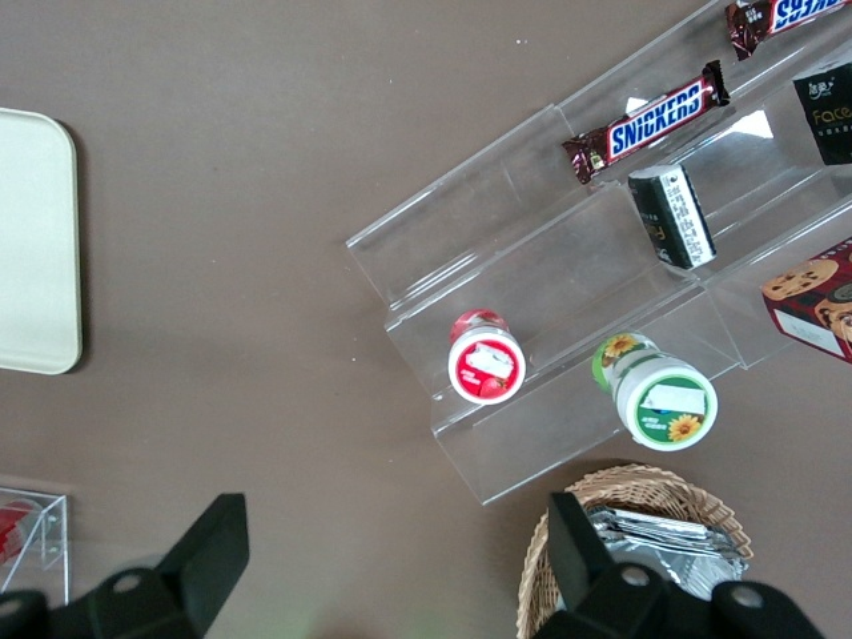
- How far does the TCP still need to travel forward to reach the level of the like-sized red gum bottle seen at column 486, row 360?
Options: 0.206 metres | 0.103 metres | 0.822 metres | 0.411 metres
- 0.206 metres
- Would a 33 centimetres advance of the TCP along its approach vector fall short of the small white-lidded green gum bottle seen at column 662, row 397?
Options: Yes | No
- No
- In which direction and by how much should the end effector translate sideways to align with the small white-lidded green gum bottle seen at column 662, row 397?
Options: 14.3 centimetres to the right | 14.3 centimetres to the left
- 14.3 centimetres to the right
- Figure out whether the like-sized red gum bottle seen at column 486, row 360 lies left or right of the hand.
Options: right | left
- right
